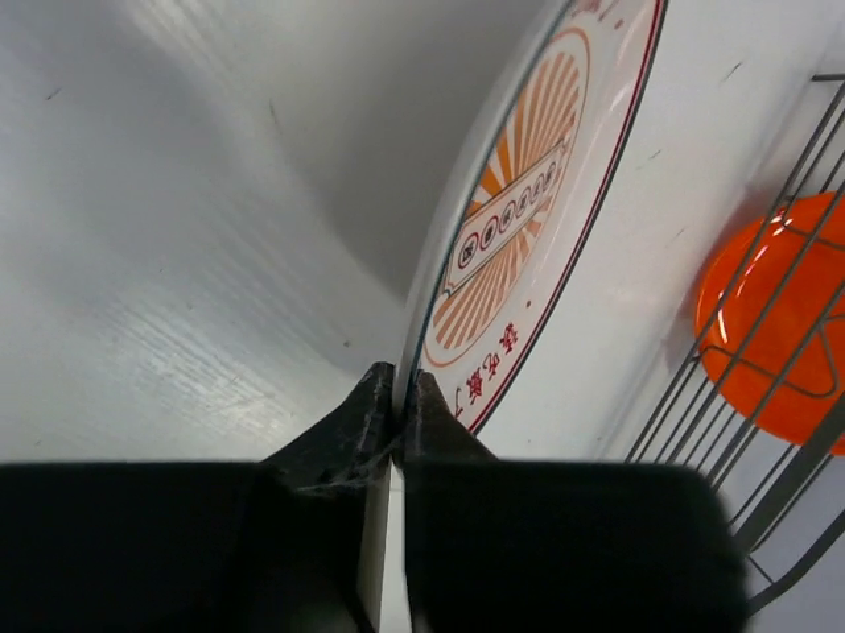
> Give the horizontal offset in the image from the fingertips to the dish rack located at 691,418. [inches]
9.2 in right.
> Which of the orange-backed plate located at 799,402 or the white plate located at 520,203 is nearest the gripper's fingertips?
The white plate.
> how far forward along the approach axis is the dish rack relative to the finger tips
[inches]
5.3 in.
